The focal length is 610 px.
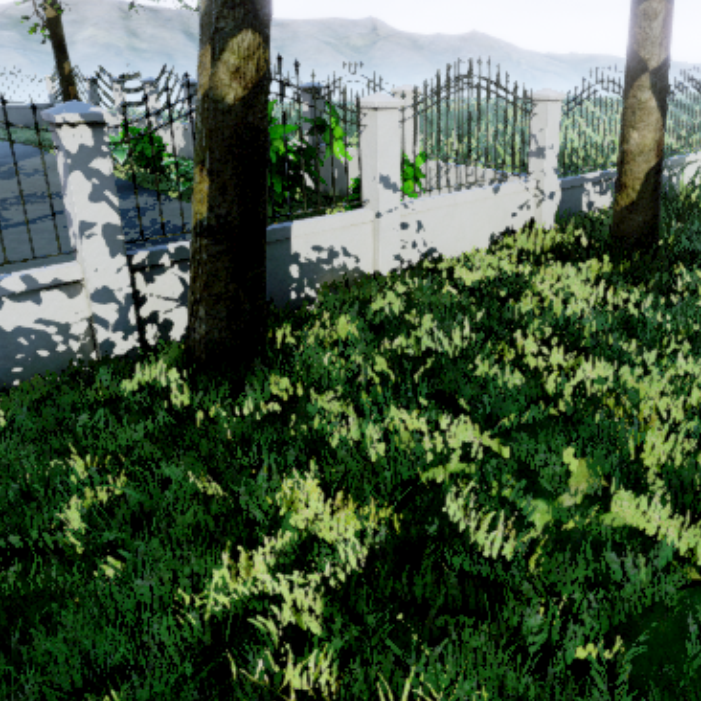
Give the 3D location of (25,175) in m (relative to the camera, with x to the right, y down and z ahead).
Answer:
(-9.06, -5.12, 18.27)

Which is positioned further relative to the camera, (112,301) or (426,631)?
(112,301)

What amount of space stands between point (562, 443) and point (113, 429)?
3157 mm

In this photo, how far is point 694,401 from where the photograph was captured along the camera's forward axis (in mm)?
4692

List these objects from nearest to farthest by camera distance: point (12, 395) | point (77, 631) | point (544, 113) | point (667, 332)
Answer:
point (77, 631)
point (12, 395)
point (667, 332)
point (544, 113)

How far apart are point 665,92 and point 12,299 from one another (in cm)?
725

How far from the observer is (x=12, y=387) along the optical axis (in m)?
5.32

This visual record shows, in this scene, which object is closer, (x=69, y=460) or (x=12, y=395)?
(x=69, y=460)

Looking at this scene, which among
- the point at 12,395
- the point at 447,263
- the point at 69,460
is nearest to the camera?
the point at 69,460

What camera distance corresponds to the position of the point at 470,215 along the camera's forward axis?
28.1 ft

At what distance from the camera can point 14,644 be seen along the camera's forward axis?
317 cm

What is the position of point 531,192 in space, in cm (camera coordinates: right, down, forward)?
(291, -254, 925)

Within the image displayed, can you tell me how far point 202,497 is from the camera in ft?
13.2

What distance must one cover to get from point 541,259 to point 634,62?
2810 mm

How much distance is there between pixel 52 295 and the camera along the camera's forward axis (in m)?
5.75

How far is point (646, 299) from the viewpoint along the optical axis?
6453 millimetres

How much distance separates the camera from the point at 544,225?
9477 millimetres

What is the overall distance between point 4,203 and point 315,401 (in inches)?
501

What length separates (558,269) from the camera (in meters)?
7.64

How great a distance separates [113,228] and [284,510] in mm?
3199

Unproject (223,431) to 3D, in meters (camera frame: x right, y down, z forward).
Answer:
(-0.87, 0.54, 4.67)

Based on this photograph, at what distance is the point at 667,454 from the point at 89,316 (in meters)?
5.01

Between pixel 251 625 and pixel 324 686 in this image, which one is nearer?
pixel 324 686
